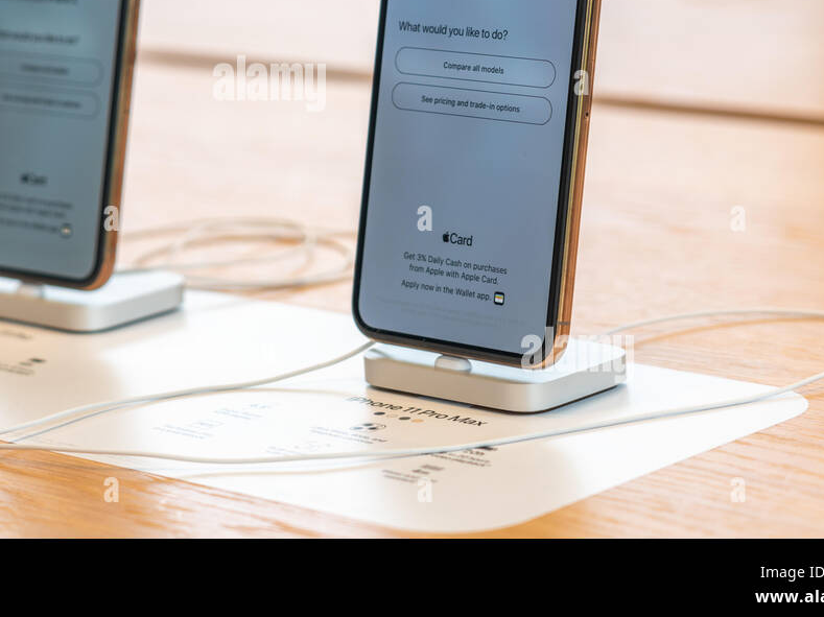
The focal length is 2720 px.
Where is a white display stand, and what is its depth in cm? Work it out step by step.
Position in the image: (499, 379)
Edges: (366, 376), (627, 376)
Apparent span = 627 - 366 = 261 px
Real span ≈ 7.4 cm
Depth = focal length × real span / apparent span = 2720 × 7.4 / 261 = 77.1 cm
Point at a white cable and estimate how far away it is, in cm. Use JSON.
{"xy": [264, 382], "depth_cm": 79.4}
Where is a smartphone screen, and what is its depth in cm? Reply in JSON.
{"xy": [477, 77], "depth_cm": 76.7}
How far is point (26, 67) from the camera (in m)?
0.855
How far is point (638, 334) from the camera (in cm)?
82.6
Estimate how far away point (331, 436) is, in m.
0.753
